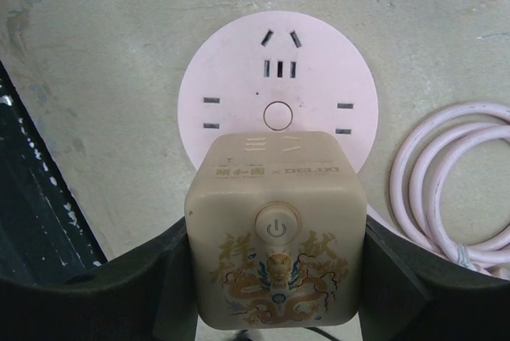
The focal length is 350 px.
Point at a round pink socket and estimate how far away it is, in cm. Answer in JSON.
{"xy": [277, 59], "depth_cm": 16.9}
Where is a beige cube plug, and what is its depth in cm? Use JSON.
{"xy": [273, 232], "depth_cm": 10.7}
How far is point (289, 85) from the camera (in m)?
0.171
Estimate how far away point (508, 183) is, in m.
0.212
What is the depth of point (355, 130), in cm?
17.4
